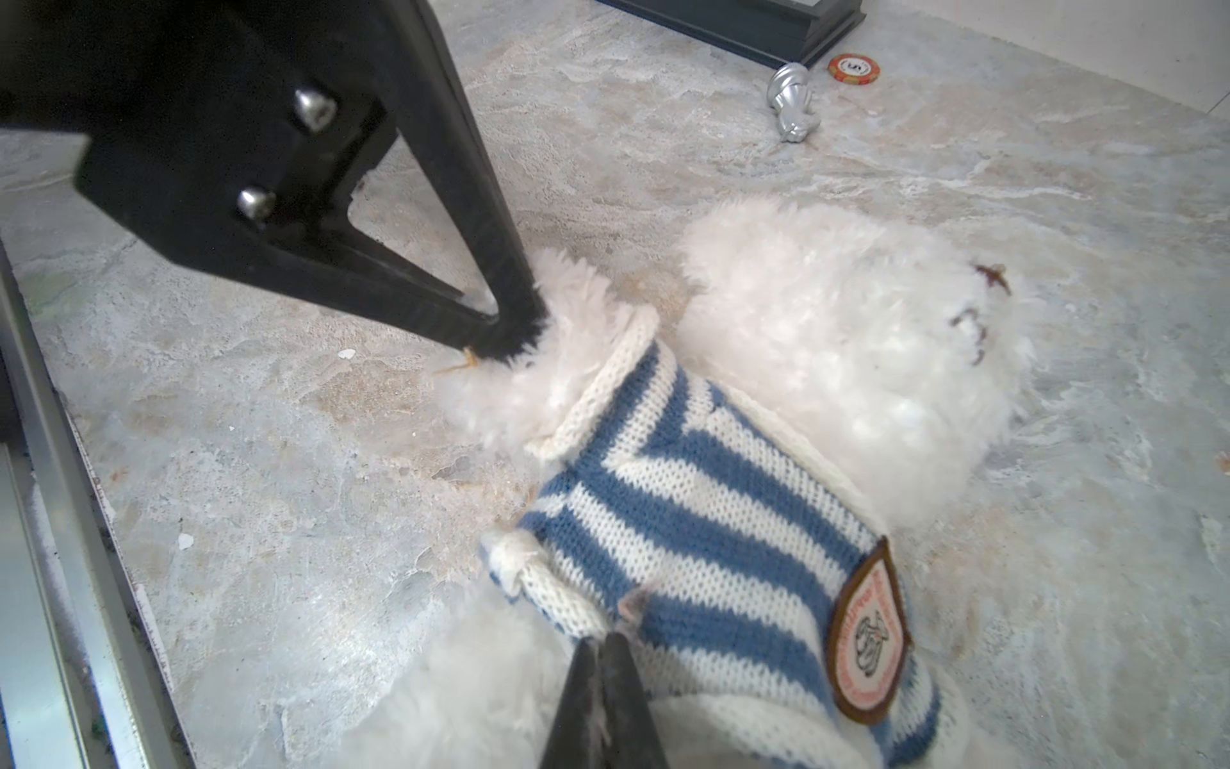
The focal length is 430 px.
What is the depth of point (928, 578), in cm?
18.5
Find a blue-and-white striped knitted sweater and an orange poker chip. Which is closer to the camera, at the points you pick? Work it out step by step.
Blue-and-white striped knitted sweater: at (681, 508), depth ≈ 10.4 cm
Orange poker chip: at (852, 68), depth ≈ 36.0 cm
Compare the depths: 10.4 < 36.0
Closer: blue-and-white striped knitted sweater
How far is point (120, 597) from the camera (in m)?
0.193
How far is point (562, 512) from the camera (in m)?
0.110
